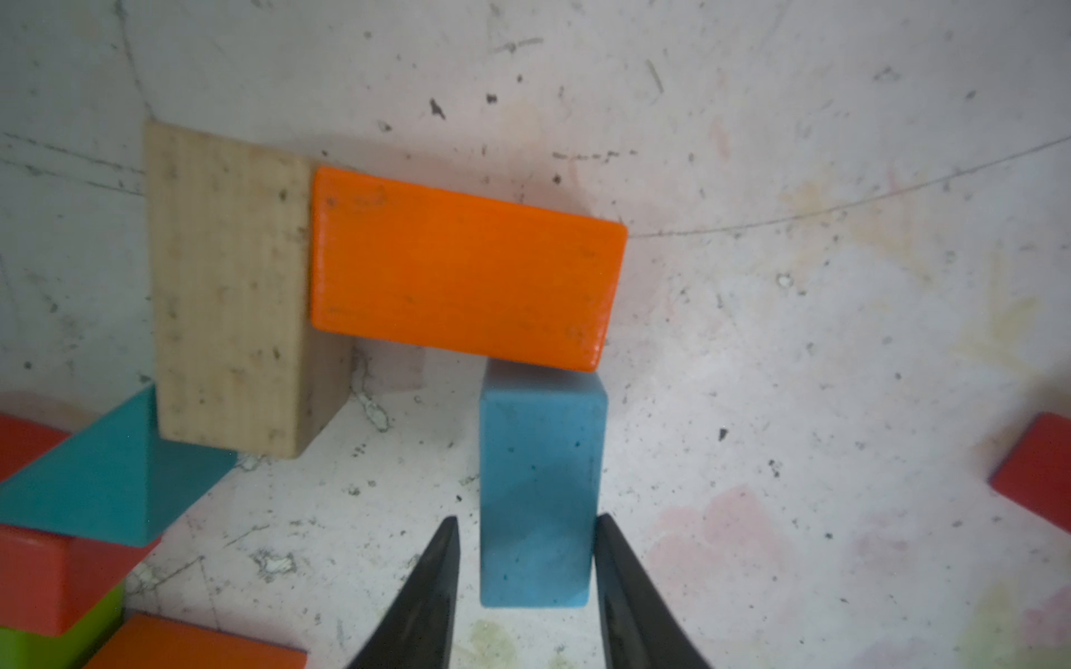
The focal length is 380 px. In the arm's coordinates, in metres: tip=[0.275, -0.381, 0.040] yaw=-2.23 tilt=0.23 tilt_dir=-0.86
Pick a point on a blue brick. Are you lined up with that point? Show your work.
Blue brick: pixel (541, 405)
Going straight down, the gripper lands at: (529, 540)
Offset right in the picture ≈ 0.003 m
Offset up in the picture ≈ 0.037 m
Picture right, in the arm's axes = (cos(yaw), sin(yaw)) = (cos(-2.23), sin(-2.23)) = (-0.612, -0.790)
Picture up, in the arm's axes = (-sin(yaw), cos(yaw)) = (0.790, -0.612)
Move = offset right · picture right + offset up · picture up = 0.003 · (-0.612, -0.790) + 0.037 · (0.790, -0.612) = (0.027, -0.025) m
Goal = tip + move = (0.275, -0.381) + (0.027, -0.025) = (0.302, -0.406) m
Length of the move = √(0.027² + (-0.025)²) = 0.037 m
Lined up (within 0.02 m)? 0.037 ≥ 0.02, so no
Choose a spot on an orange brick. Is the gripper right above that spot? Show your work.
Orange brick: pixel (437, 268)
Going straight down, the gripper lands at: (529, 540)
Offset right in the picture ≈ -0.017 m
Offset up in the picture ≈ 0.065 m
Picture right, in the arm's axes = (cos(yaw), sin(yaw)) = (cos(-2.23), sin(-2.23)) = (-0.612, -0.790)
Picture up, in the arm's axes = (-sin(yaw), cos(yaw)) = (0.790, -0.612)
Move = offset right · picture right + offset up · picture up = -0.017 · (-0.612, -0.790) + 0.065 · (0.790, -0.612) = (0.062, -0.026) m
Goal = tip + move = (0.275, -0.381) + (0.062, -0.026) = (0.337, -0.407) m
Length of the move = √(0.062² + (-0.026)²) = 0.067 m
Lined up (within 0.02 m)? 0.067 ≥ 0.02, so no
